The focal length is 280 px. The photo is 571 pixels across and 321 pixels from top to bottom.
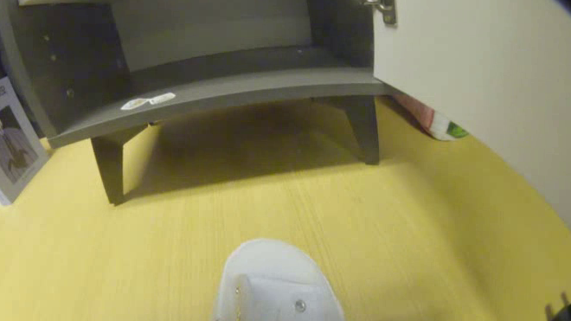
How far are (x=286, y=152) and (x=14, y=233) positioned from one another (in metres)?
0.45

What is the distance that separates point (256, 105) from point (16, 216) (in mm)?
502

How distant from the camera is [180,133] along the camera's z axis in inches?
18.24

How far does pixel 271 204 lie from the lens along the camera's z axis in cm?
29.8

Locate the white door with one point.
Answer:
[492, 72]

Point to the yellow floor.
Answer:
(50, 288)

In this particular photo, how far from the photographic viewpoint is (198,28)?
456 mm

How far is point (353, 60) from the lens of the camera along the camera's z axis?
364 millimetres

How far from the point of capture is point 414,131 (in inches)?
17.93

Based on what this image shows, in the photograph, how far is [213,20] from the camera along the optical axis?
45.3 cm

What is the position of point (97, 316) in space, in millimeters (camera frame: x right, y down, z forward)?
(-171, 155, 178)

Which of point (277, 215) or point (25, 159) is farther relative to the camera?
point (25, 159)

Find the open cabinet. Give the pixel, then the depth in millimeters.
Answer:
(207,85), 288 millimeters

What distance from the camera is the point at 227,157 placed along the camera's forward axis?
0.38 meters

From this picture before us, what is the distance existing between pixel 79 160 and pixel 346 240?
501 millimetres

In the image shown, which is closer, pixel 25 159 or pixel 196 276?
pixel 196 276

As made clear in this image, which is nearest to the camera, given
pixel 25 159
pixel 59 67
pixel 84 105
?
pixel 59 67

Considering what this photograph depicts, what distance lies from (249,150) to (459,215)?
0.29 m

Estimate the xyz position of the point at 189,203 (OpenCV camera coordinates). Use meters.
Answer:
(-0.110, 0.054, 0.306)

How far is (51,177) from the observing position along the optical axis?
40.4 centimetres
